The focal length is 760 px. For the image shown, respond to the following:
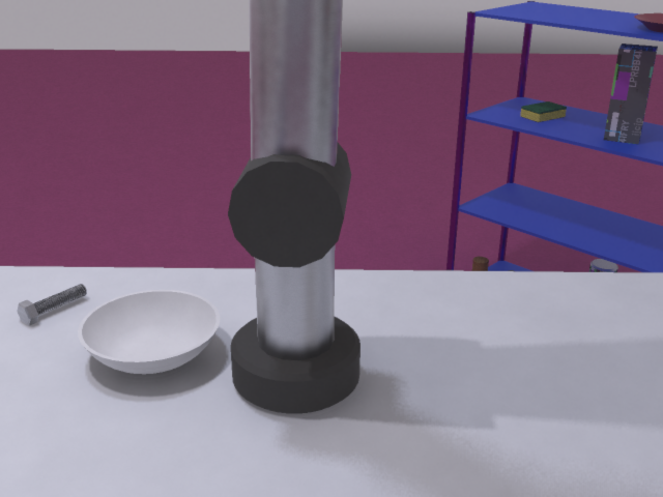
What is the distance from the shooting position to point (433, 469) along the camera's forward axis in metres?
0.50

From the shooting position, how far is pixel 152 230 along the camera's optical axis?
7.758 ft

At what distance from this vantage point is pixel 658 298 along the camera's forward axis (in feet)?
2.33

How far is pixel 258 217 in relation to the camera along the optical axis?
491 millimetres

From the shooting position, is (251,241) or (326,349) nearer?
(251,241)

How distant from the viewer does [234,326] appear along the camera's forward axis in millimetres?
658

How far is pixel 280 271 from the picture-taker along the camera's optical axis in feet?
1.71

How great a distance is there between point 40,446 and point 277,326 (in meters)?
0.18

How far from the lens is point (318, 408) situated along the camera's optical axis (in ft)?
1.80

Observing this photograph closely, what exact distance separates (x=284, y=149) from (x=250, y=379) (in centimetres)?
17.2

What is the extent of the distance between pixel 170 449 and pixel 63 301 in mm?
228

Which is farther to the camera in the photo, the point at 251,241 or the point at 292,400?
the point at 292,400

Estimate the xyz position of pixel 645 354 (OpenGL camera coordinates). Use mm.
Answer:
(258, -87, -625)

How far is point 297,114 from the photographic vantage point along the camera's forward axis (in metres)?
0.47

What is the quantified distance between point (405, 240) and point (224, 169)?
2.925ft

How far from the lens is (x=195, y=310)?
2.111 feet

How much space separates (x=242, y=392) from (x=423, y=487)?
15.2cm

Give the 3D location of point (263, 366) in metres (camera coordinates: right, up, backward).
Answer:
(-0.049, -0.084, -0.544)

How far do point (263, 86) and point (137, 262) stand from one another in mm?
1773

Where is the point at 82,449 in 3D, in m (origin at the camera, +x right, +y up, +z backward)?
(-0.169, -0.136, -0.514)
